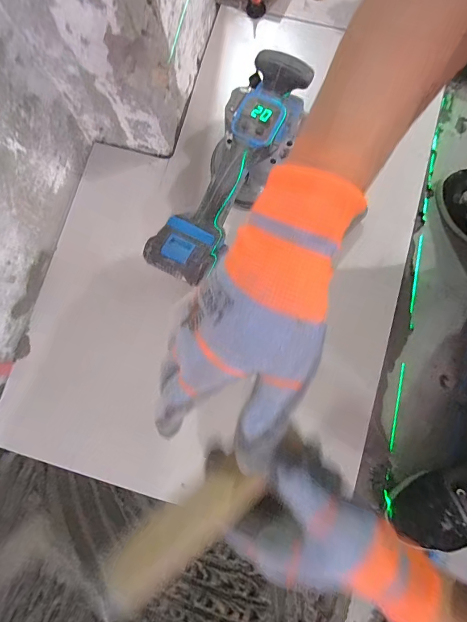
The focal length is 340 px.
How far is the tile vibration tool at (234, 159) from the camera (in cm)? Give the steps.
Edge pixels: (297, 57), (173, 276)
True span across the line of sight ≈ 34.9 cm
Span in pixels = sqrt((297 - 173)^2 + (276 - 57)^2) = 252 px
Depth = focal length * true span / span in pixels = 340 * 34.9 / 252 = 47.1 cm
